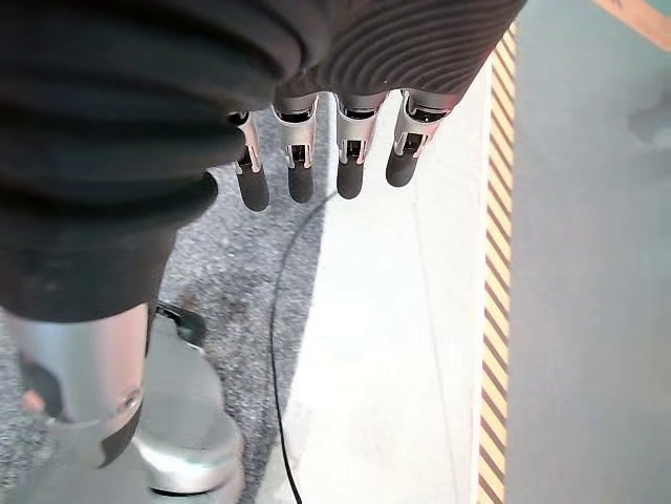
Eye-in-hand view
From the viewpoint of this photo, pixel (433, 341) is 73.7 cm away.
The picture puts pixel (99, 183) at a depth of 4.5 cm.
The estimated distance from pixel (359, 471) to pixel (166, 466) is 57.4 cm.
